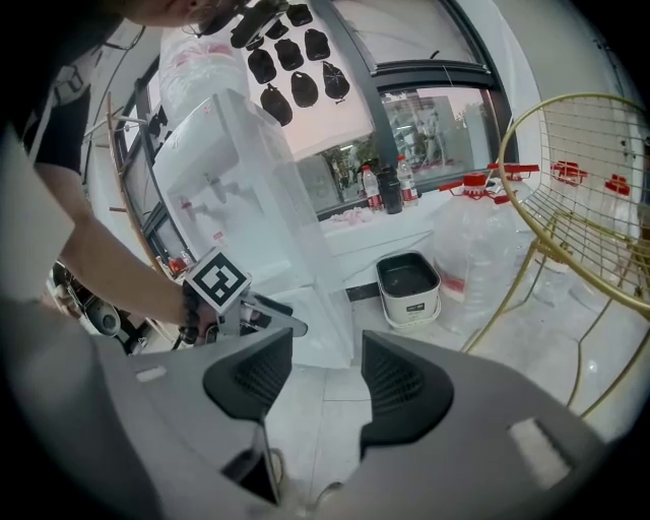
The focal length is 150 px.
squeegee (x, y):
Not in this picture.
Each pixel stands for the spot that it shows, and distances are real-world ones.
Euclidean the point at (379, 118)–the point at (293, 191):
662mm.
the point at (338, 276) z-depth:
647mm.
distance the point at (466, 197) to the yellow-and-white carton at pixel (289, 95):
Not found.
